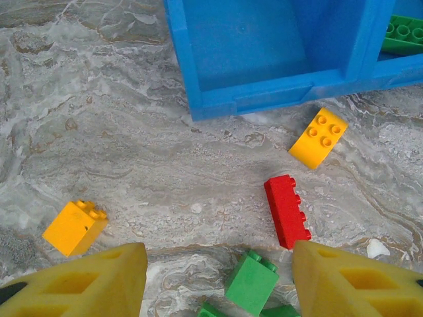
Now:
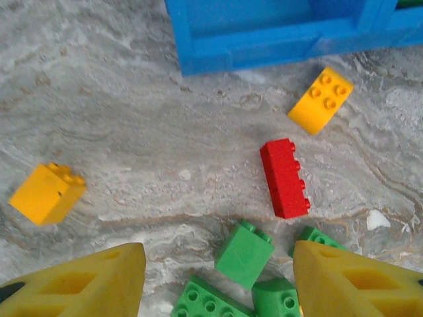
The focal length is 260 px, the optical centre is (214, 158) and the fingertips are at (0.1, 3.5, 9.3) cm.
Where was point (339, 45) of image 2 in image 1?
[331, 90]
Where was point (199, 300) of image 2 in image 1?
out of view
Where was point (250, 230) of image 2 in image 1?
[256, 259]
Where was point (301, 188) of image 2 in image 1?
[301, 220]
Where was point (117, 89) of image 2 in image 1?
[135, 132]
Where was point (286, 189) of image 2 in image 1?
[288, 220]
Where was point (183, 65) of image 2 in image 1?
[193, 111]
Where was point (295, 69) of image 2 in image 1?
[294, 110]
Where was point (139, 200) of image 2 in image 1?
[155, 232]
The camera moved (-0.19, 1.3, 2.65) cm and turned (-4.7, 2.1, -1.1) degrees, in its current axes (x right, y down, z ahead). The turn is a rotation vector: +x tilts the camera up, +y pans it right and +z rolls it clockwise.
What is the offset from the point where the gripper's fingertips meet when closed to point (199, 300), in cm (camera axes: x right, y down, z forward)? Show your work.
Same point in image 1: out of view, so can't triangulate
Depth by eye ≈ 20.5 cm
Right of the camera = (x - centre x) · depth / focal length = (199 - 214) · 20.5 / 260 = -1.2 cm
Down from the camera = (y - centre y) · depth / focal length = (300 - 158) · 20.5 / 260 = 11.2 cm
Offset = (right, down, depth) - fingertips = (-1.2, 11.2, 20.5) - (0.1, 3.5, 9.3) = (-1.3, 7.7, 11.2) cm
Would the fingertips close on that exact spot? no
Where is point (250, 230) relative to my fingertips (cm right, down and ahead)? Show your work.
Same point in image 1: (256, 259)
Lens distortion: small
Corrected for the turn = (256, 259) rotated by (4.7, -2.1, 1.1) degrees = (244, 235)
Shift in x = 244 - 250 = -6 px, too small to triangulate
Depth by eye ≈ 20.4 cm
Right of the camera = (x - centre x) · depth / focal length = (250 - 214) · 20.4 / 260 = 2.8 cm
Down from the camera = (y - centre y) · depth / focal length = (230 - 158) · 20.4 / 260 = 5.6 cm
Offset = (right, down, depth) - fingertips = (2.8, 5.6, 20.4) - (0.1, 3.5, 9.3) = (2.7, 2.1, 11.1) cm
Would the fingertips close on that exact spot? no
